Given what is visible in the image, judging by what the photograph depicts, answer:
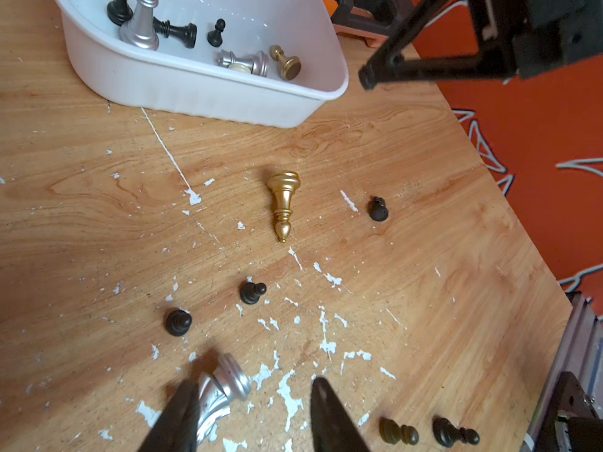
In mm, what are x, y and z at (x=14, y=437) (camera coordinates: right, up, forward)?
(-138, -96, 129)

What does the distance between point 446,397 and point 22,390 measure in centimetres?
34.3

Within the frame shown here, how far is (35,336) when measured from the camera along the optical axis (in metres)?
0.145

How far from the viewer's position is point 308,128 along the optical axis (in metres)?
0.345

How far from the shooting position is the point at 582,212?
1.997 ft

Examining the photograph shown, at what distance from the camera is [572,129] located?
0.583 metres

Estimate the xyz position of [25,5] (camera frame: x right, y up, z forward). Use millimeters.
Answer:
(-208, 156, 197)

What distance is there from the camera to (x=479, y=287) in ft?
1.426

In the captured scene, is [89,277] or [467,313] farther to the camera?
[467,313]

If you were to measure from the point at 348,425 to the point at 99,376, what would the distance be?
0.151 meters

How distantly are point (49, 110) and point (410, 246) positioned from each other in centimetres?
36.7

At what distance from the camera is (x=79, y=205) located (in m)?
0.178

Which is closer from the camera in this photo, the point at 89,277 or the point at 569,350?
the point at 89,277

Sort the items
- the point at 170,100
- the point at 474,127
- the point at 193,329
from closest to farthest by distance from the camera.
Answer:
the point at 193,329, the point at 170,100, the point at 474,127

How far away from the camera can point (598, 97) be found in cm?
55.4

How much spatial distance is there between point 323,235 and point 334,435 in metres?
0.231

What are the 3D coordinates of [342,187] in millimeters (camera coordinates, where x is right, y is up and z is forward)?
(41, 40, 343)

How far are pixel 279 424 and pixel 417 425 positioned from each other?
0.141m

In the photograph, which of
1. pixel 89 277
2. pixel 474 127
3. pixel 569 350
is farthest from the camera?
pixel 474 127

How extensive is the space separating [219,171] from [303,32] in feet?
0.615

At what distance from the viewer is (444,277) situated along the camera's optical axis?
39.7cm

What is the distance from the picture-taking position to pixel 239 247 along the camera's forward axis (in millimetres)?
241

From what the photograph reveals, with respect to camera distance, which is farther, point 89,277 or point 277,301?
point 277,301
